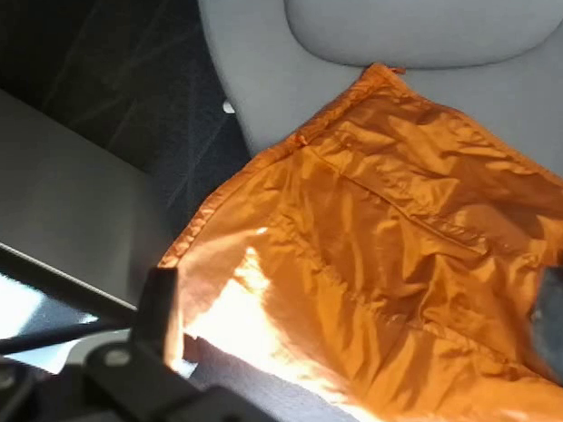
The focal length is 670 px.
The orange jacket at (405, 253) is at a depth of 77 centimeters.
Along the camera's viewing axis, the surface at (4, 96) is 116 centimeters out.
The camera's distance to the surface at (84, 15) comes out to 117 centimeters.
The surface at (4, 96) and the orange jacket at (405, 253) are 79 centimeters apart.
